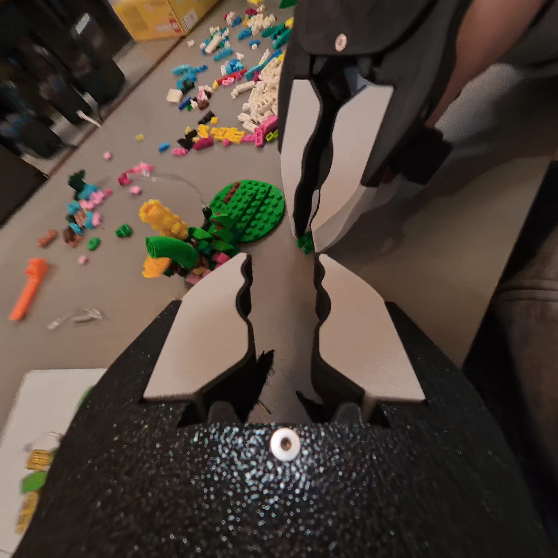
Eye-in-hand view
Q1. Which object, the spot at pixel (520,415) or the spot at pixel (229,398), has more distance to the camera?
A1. spot at pixel (520,415)

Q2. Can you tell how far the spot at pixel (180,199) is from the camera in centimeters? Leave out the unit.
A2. 26.3

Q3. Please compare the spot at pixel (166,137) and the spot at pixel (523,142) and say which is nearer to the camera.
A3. spot at pixel (523,142)

